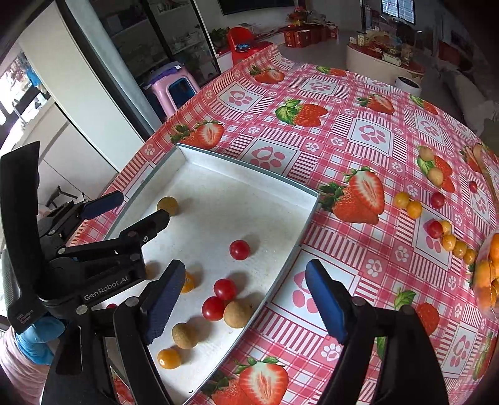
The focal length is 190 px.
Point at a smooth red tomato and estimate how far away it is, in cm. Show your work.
Location: (224, 287)
Edge pixels: (213, 290), (236, 288)
Apparent size = √((236 − 213)² + (290 − 288)²) = 23 px
Actual size ≈ 2.1 cm
Distance from the camera = focal length × actual size / apparent size = 190 × 2.1 / 23 = 17.3 cm
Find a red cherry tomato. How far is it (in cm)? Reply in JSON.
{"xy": [214, 307], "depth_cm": 15.7}
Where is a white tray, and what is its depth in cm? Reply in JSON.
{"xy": [229, 200], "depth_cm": 22.7}
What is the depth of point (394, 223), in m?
0.169
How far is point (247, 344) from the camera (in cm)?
15.2
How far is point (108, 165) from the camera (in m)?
1.053
